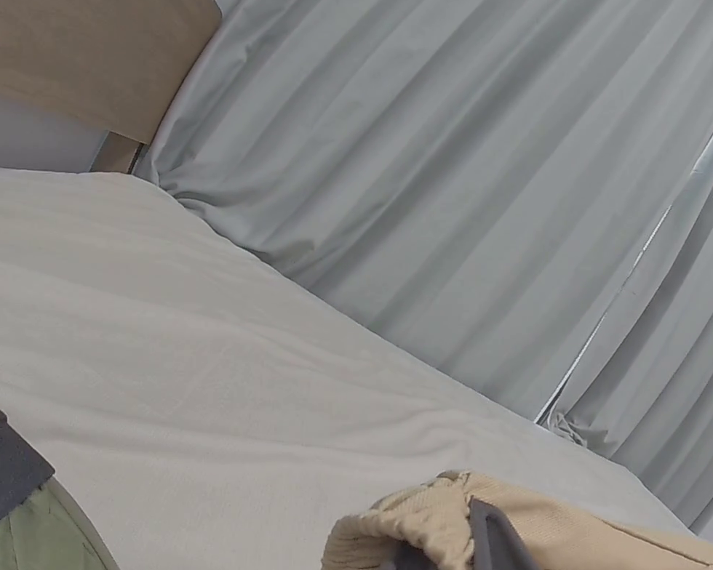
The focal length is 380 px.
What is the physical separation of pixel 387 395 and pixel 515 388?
2.221ft

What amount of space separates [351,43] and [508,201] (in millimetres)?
608

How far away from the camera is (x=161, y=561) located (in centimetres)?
17.6

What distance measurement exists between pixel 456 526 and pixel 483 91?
1126 mm

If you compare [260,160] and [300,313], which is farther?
[260,160]

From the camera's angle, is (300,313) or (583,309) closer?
(300,313)

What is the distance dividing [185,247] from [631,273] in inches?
49.53

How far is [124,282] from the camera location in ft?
1.460

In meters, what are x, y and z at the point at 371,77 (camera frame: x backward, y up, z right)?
(-0.931, 0.542, 0.019)

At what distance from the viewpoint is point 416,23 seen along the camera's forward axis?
90.3cm

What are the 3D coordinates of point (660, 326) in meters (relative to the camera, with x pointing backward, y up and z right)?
(-1.015, -0.131, 1.033)

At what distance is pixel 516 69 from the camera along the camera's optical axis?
0.948 meters

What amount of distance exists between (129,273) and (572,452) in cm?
119.2

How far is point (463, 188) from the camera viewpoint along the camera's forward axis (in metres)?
0.992

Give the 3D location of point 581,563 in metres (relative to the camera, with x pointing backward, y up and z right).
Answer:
(-0.086, -0.089, 0.067)

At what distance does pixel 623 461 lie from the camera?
3.885 ft

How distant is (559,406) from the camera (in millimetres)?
1133

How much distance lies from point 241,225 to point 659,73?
142.7 centimetres

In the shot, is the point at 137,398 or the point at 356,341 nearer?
the point at 137,398

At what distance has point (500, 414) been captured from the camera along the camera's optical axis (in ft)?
3.156

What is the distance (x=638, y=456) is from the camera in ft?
3.851

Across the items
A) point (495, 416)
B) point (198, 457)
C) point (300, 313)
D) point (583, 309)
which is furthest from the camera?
point (583, 309)

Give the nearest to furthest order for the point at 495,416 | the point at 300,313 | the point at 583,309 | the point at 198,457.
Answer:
the point at 198,457, the point at 300,313, the point at 495,416, the point at 583,309
